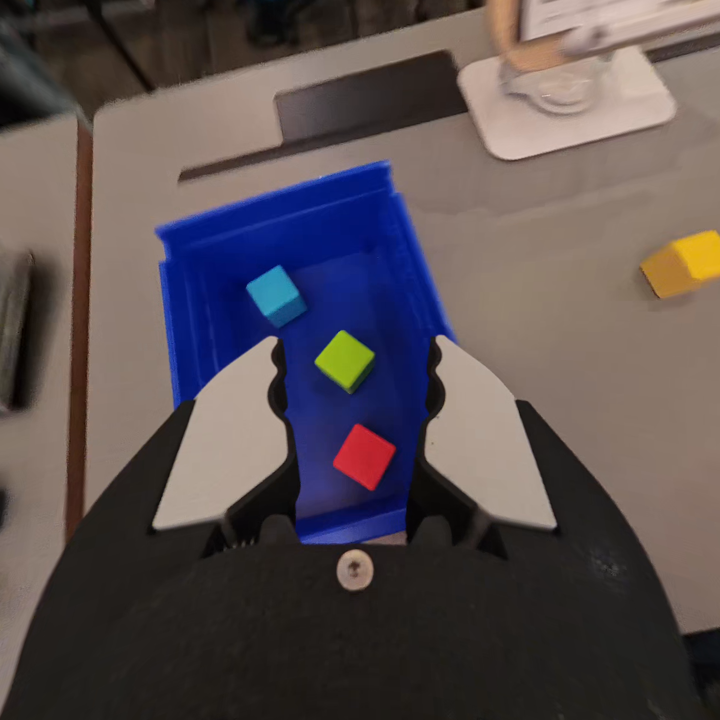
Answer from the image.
Depth to the spot at pixel x=531, y=240, please. A rough figure will do. 34 centimeters
Does the spot at pixel x=102, y=674 appear deeper in the image than the spot at pixel x=707, y=513? no
Tell me which of the spot at pixel x=679, y=602 and the spot at pixel x=224, y=45 sits nearer to the lens. the spot at pixel x=679, y=602
If I'm looking through this camera, how far away is the spot at pixel x=132, y=394? A rough figure will do. 34 centimeters
